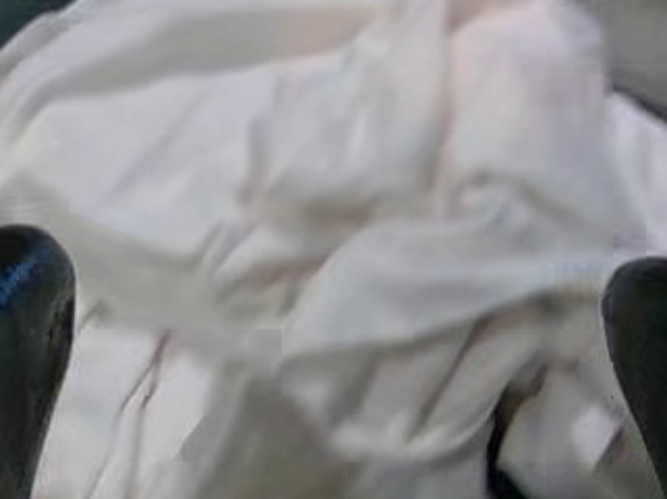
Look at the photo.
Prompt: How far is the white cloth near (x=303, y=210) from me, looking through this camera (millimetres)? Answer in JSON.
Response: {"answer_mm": 169}

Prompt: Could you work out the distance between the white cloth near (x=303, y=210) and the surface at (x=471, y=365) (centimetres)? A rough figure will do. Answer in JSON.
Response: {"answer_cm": 5}

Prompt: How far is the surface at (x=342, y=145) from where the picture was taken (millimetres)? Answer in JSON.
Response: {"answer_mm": 177}

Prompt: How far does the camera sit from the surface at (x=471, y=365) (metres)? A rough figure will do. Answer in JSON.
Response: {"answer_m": 0.15}

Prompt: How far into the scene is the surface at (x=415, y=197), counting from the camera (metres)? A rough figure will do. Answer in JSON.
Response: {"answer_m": 0.17}

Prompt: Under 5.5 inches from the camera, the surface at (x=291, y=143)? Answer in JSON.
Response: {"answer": false}

